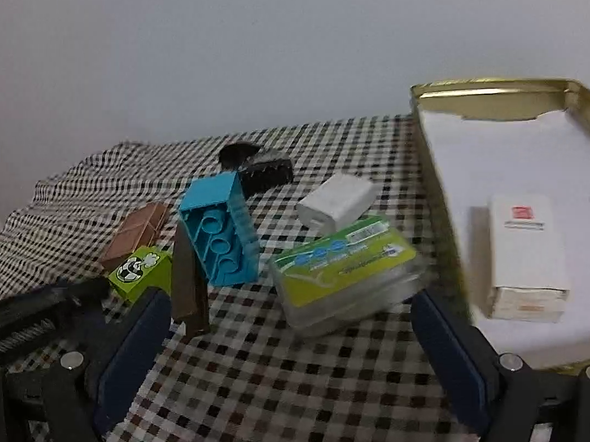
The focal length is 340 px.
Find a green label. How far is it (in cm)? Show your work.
Position in the image: (346, 275)
Opposite edges: (279, 304), (413, 248)
Apparent span = √((413 − 279)² + (304 − 248)²) = 145 px
Physical span ≈ 7.5 cm
Depth = focal length × physical span / apparent span = 340 × 7.5 / 145 = 17.6 cm
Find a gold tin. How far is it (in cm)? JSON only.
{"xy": [493, 88], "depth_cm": 29.3}
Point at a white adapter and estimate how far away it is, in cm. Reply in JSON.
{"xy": [337, 201], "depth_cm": 22.8}
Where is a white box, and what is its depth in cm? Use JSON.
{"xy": [526, 253], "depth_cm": 13.5}
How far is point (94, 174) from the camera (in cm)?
45.4
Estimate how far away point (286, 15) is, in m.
0.33
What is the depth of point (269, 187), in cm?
28.2
